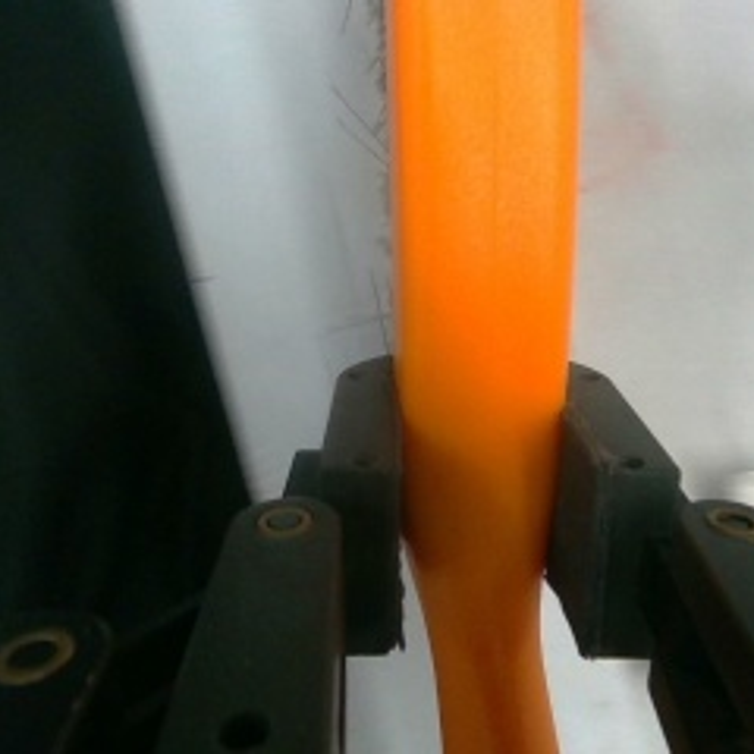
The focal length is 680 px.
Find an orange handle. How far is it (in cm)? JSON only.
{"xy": [485, 54], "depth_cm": 7.8}
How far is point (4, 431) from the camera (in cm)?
17.8
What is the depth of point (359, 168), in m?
0.16
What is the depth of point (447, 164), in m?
0.08
